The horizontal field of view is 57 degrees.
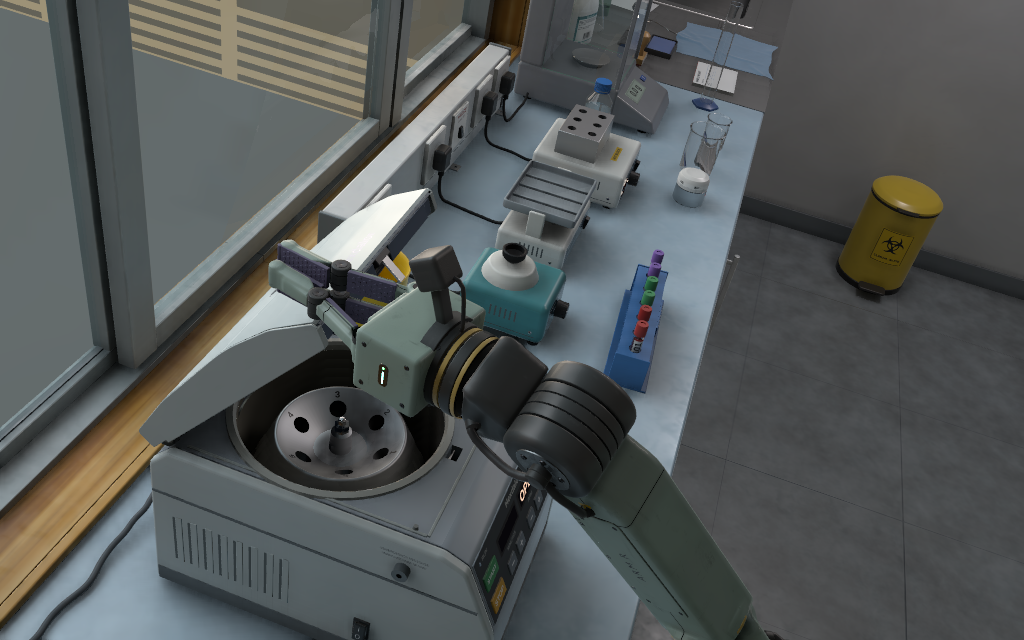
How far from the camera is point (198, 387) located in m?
0.825

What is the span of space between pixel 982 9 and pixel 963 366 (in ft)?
3.889

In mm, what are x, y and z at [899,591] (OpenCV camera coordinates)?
(977, 685, 2370)

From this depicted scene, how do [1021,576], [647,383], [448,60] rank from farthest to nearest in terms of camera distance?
1. [1021,576]
2. [448,60]
3. [647,383]

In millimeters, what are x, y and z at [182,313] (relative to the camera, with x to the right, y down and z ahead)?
(-453, -9, 1293)

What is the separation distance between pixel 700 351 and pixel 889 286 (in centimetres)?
221.9

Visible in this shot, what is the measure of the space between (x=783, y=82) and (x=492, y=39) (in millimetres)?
1528

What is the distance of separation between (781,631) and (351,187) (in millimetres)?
1498

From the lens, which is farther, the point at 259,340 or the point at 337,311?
the point at 259,340

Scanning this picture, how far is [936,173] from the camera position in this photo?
135.59 inches

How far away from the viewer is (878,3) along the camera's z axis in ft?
10.458

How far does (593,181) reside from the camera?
1.663m

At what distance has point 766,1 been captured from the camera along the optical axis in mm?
2977

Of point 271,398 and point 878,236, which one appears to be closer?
point 271,398

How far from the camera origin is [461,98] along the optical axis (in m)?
1.758

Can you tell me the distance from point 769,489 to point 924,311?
1261mm

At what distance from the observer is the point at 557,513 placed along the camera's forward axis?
1.187m

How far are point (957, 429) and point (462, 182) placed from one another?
1.956m

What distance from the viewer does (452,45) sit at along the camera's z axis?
217.6 centimetres

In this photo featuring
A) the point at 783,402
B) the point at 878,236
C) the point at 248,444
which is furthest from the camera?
the point at 878,236

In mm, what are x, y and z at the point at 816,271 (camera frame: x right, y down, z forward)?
(1137, -181, 3509)

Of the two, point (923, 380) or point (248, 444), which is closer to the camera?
point (248, 444)

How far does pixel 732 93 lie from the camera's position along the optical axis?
2327mm
